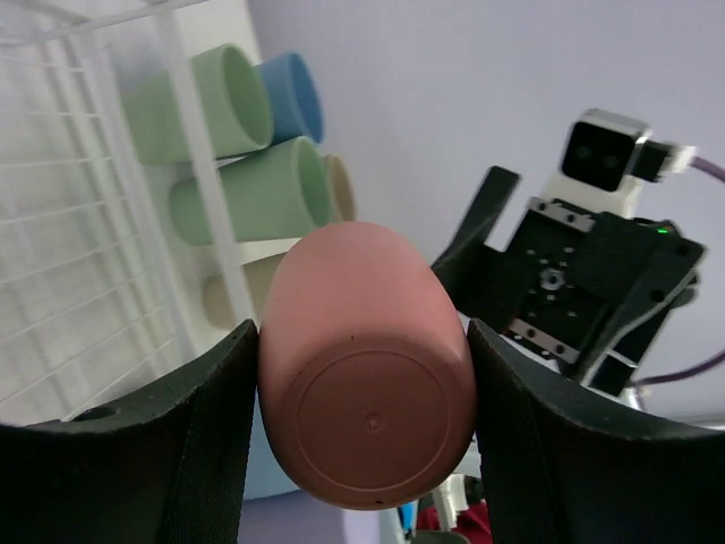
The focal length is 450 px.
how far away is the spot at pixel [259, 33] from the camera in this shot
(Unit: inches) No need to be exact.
I'd estimate 28 in.

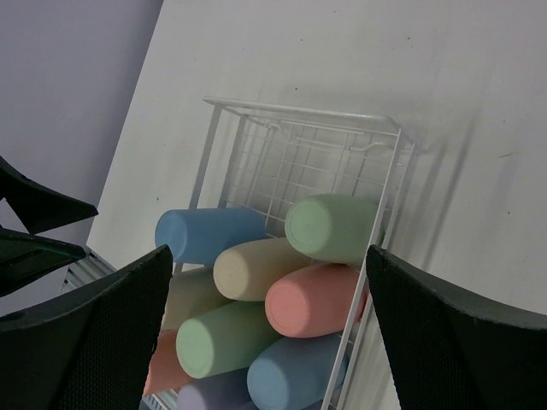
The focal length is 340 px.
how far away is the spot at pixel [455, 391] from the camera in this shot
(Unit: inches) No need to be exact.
I'd estimate 3 in.

